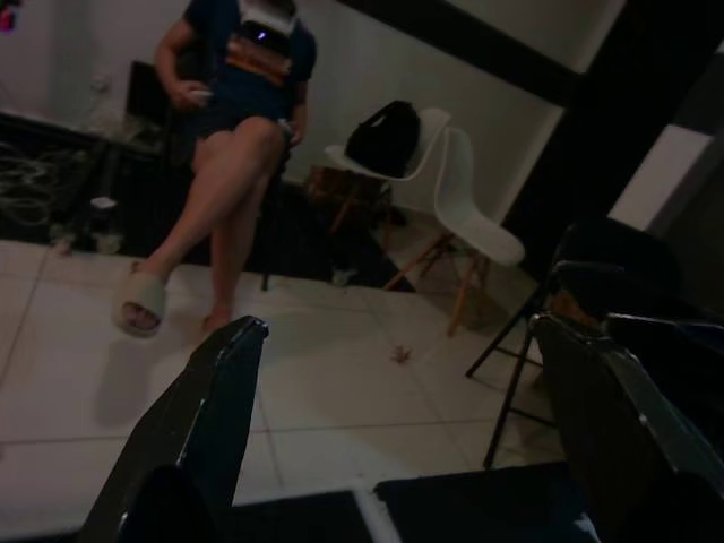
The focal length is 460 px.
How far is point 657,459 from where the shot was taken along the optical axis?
67mm

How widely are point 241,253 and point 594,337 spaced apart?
1.14 meters

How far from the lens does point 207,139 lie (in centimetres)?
120.3

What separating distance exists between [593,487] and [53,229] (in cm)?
152.0

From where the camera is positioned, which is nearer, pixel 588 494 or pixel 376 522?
pixel 588 494

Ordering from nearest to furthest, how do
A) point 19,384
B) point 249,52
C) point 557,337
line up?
point 557,337 < point 19,384 < point 249,52

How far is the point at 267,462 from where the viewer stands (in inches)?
38.16

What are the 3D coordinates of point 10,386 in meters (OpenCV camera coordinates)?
(-0.713, 0.234, 0.899)

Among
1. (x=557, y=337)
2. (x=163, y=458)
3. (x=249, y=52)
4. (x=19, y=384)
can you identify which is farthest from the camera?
(x=249, y=52)

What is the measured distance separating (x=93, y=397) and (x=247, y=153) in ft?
2.01

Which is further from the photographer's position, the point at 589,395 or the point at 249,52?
the point at 249,52

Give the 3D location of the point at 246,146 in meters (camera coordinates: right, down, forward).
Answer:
(-0.283, -0.275, 1.039)

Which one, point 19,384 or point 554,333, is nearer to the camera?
point 554,333

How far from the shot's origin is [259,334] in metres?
0.10

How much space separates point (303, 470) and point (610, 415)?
1010mm

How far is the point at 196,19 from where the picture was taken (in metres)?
1.32

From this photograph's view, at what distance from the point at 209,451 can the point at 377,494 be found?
1.02 meters

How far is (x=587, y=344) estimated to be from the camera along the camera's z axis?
89mm

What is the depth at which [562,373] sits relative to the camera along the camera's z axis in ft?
0.32

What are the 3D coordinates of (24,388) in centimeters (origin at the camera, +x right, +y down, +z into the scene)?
(-69.0, 24.0, 90.5)

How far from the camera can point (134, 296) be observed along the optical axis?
0.89m

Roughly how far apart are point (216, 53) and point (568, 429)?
1.46 meters

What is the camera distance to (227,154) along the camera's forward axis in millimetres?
1039
